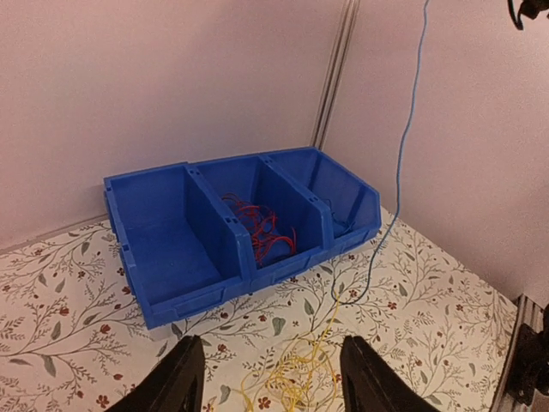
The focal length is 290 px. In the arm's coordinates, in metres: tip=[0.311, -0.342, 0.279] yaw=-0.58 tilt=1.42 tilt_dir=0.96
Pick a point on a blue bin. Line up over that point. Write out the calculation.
Blue bin: pixel (187, 251)
Going straight down, the gripper lands: below the image
Gap right in the image ≈ -0.092 m
Gap up in the image ≈ 0.298 m
Image right, in the arm's axes = (cos(yaw), sin(yaw)) = (cos(-0.58), sin(-0.58)) = (0.836, -0.548)
Image up, in the arm's axes = (-sin(yaw), cos(yaw)) = (0.548, 0.836)
Move = gap right × image right + gap up × image up = -0.092 × (0.836, -0.548) + 0.298 × (0.548, 0.836) = (0.086, 0.300) m
Target = tip + move = (0.311, -0.342) + (0.086, 0.300) = (0.397, -0.042) m
Length of the move = √(0.086² + 0.300²) = 0.312 m
Lined up to begin with (within 0.02 m)? 0.312 ≥ 0.02, so no
